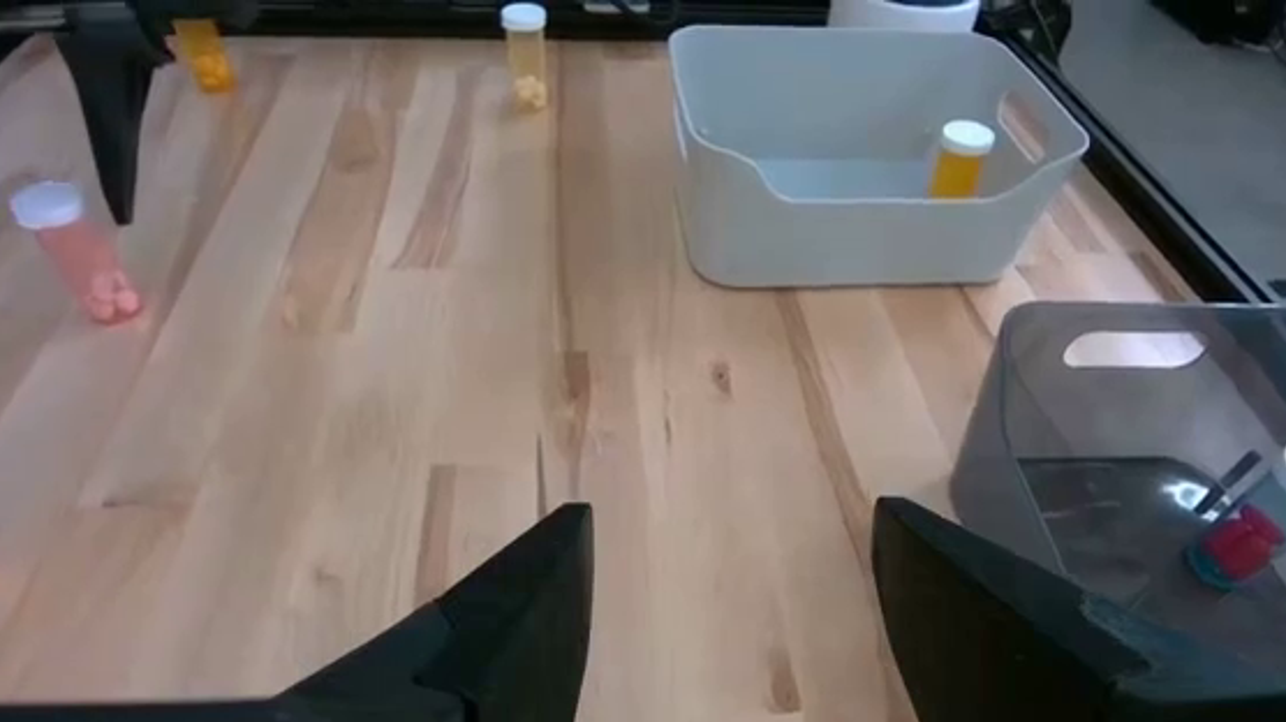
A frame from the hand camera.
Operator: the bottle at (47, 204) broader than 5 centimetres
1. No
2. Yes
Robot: 1
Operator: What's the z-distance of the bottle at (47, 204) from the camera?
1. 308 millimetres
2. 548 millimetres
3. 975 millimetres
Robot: 1
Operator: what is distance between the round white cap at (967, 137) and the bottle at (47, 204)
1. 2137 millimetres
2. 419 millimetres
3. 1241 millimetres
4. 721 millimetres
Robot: 2
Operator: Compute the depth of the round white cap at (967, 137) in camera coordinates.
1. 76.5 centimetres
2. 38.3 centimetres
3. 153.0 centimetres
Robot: 2
